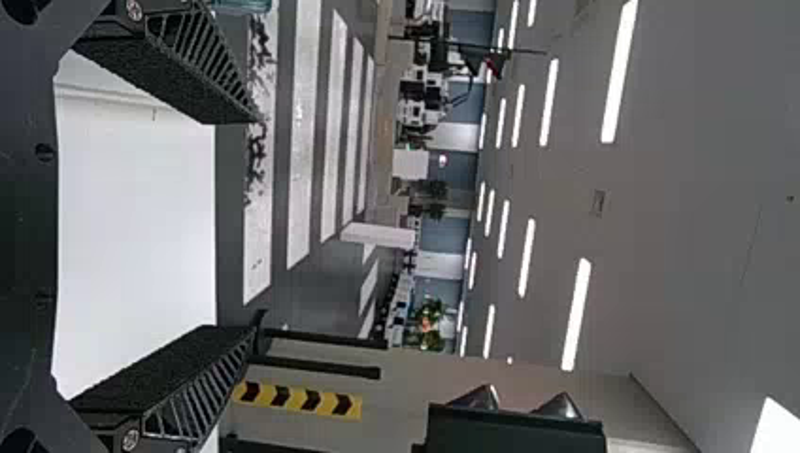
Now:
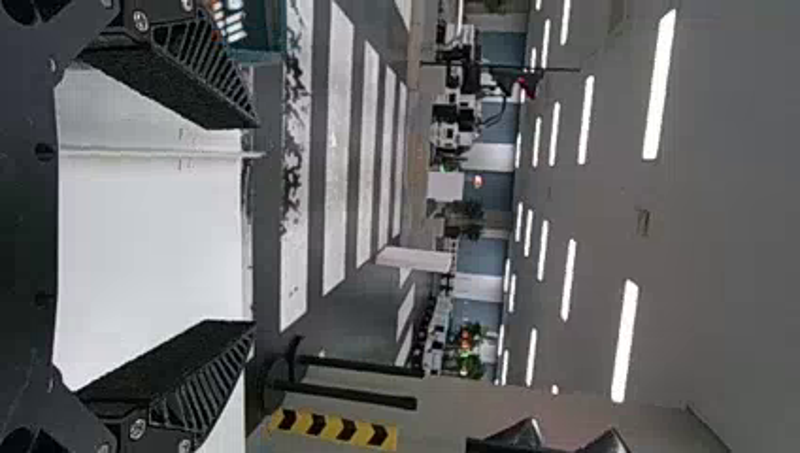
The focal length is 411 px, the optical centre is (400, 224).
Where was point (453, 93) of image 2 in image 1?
[421, 70]
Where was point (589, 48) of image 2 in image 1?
[555, 30]
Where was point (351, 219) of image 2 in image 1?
[316, 194]
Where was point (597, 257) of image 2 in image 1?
[554, 236]
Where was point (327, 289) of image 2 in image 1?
[291, 263]
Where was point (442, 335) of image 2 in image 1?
[403, 311]
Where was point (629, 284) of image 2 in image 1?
[583, 262]
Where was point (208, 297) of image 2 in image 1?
[182, 254]
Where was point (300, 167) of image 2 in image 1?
[265, 137]
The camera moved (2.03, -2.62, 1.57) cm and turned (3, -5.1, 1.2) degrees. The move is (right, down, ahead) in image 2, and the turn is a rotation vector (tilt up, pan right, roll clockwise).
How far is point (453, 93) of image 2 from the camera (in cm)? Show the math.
Same point in image 1: (421, 70)
Lens distortion: small
With the camera's turn undone = (421, 70) rotated by (-3, 5.1, -1.2) degrees = (454, 92)
Shift in x = 454 - 453 = 1 px, too small to triangulate
Estimated depth ≈ 883.6 cm
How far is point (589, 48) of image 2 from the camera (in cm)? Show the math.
Same point in image 1: (555, 30)
Lens distortion: small
With the camera's turn undone = (555, 30) rotated by (-3, 5.1, -1.2) degrees = (590, 45)
Shift in y = 45 - 48 = -3 px, too small to triangulate
Estimated depth ≈ 603.8 cm
